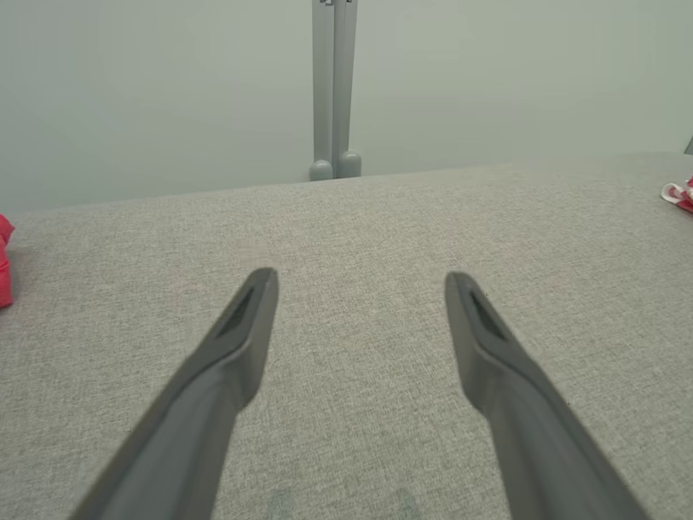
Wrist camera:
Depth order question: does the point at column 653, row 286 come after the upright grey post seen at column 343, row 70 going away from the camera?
no
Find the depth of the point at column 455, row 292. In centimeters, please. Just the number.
9.5
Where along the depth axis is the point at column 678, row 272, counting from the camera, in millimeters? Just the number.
273
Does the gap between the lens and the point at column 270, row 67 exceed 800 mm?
no
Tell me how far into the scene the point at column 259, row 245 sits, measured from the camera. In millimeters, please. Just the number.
273
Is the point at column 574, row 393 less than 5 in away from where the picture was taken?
no
